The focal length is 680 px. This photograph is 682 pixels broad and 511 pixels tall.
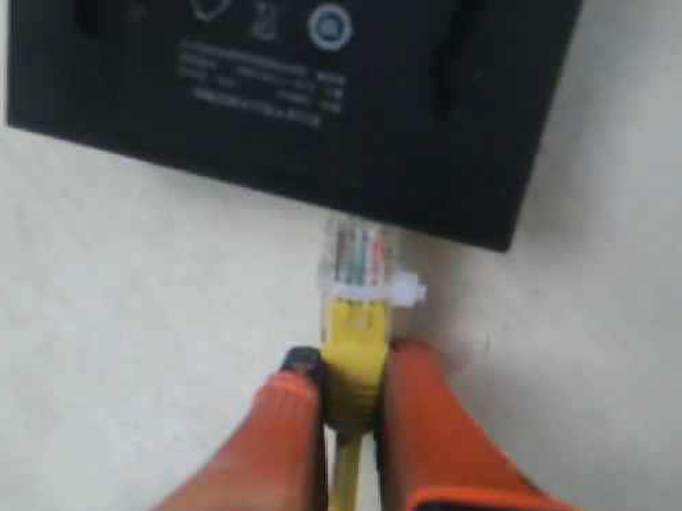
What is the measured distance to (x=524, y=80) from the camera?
0.088m

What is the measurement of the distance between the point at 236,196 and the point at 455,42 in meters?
0.059

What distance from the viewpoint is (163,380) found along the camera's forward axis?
0.499ft

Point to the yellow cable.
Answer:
(352, 373)

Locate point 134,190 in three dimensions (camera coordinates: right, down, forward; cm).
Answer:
(-4.1, -1.3, 13.7)

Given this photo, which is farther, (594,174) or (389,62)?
(594,174)

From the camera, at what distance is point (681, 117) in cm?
10.8

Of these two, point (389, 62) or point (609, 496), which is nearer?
point (389, 62)

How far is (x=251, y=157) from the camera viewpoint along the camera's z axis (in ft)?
0.329

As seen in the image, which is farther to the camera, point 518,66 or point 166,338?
point 166,338

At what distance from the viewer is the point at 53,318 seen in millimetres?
153

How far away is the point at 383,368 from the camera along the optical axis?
0.366 ft

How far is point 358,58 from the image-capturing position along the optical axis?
0.300 feet

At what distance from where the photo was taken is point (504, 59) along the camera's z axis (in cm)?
8.8

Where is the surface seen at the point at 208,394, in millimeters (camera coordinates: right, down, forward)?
(-29, 30, 151)

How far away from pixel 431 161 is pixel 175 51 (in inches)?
1.57

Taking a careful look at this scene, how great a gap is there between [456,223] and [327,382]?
1.33 inches

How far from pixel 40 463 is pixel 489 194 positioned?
132 millimetres
